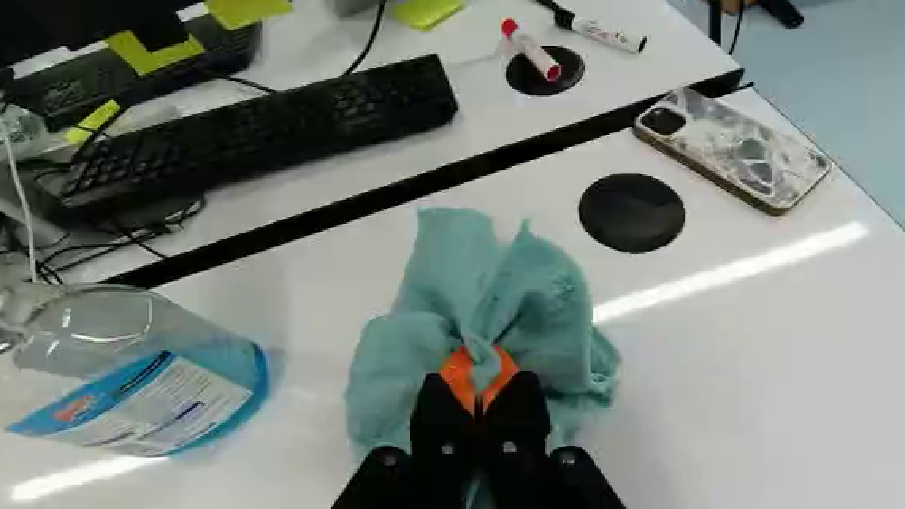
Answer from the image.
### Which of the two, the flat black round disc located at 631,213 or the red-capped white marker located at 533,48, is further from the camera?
red-capped white marker

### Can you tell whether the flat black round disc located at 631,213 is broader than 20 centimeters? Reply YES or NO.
NO.

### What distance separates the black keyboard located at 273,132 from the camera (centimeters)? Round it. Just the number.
41

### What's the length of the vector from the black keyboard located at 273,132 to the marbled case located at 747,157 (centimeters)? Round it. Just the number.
47

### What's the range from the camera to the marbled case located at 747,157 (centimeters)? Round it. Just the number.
34

